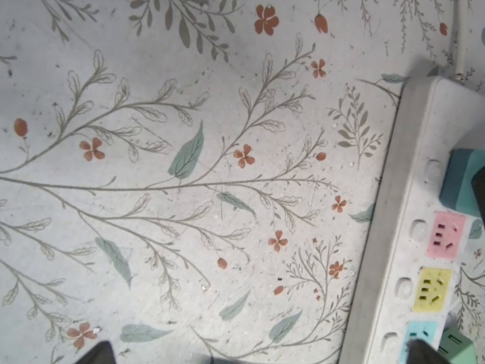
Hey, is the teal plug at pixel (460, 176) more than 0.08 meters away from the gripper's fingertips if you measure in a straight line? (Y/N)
Y

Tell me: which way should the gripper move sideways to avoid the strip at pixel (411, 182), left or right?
left

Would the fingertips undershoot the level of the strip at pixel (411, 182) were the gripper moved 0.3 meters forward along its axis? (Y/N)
N

